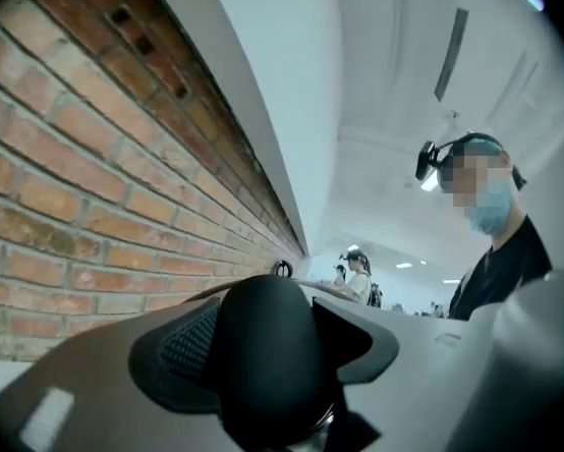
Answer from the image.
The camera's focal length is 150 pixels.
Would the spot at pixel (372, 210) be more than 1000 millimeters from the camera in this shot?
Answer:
Yes.
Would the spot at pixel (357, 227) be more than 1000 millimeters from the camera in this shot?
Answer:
Yes.
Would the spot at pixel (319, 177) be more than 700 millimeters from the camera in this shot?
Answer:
Yes.
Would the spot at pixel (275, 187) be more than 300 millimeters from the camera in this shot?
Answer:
Yes.
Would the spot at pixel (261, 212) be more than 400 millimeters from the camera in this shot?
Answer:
Yes.
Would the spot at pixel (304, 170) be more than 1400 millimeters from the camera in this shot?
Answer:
No.
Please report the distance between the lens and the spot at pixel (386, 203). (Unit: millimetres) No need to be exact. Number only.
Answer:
2335
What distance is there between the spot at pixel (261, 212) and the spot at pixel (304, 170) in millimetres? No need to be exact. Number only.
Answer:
286
